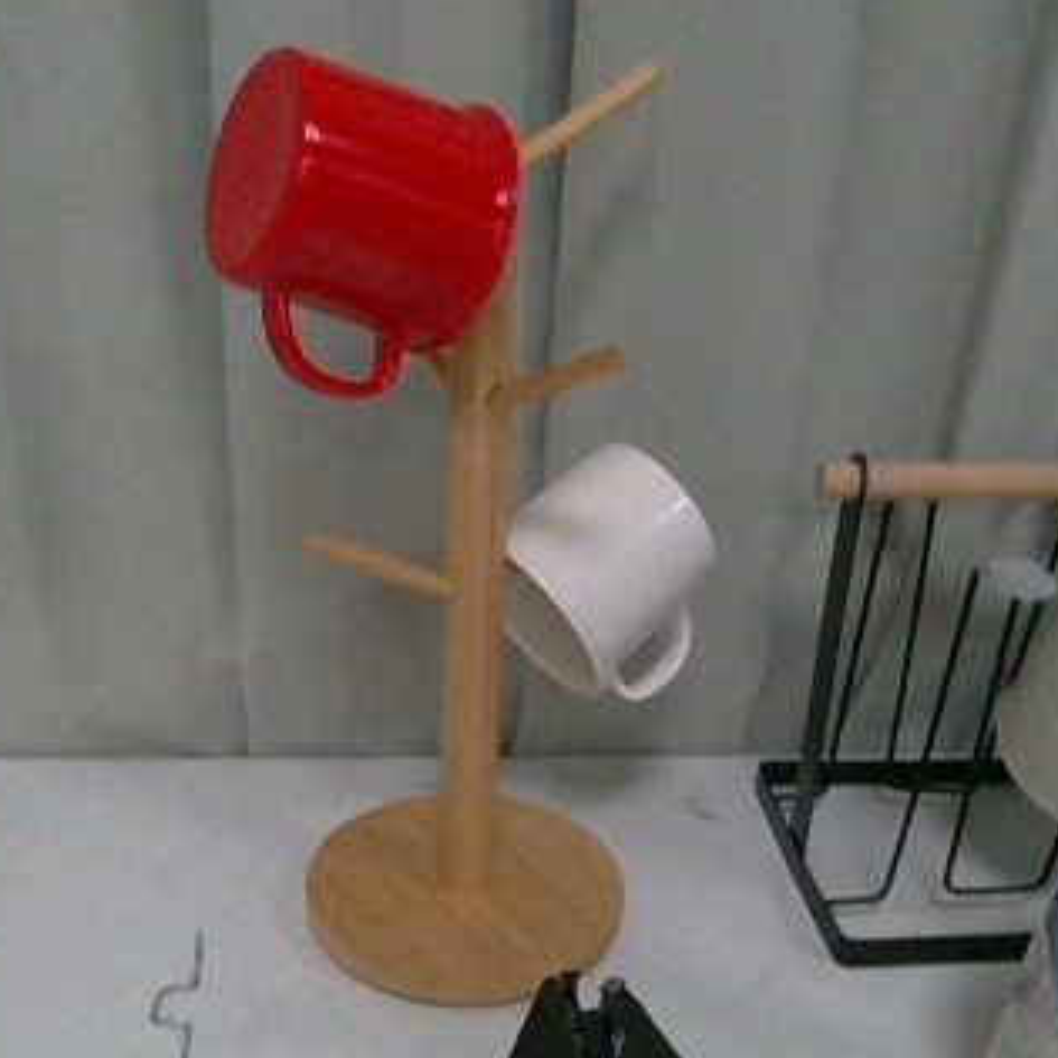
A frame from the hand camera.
<question>How much jaw opening does the cup near (612, 549) require?
a: 7.1 inches
b: 0.7 inches
c: 1.5 inches
d: 3.3 inches</question>
<answer>d</answer>
<question>how far the wooden mug tree near (461, 895) from the cup near (612, 549)
a: 3.1 inches
b: 1.7 inches
c: 5.9 inches</question>
<answer>c</answer>
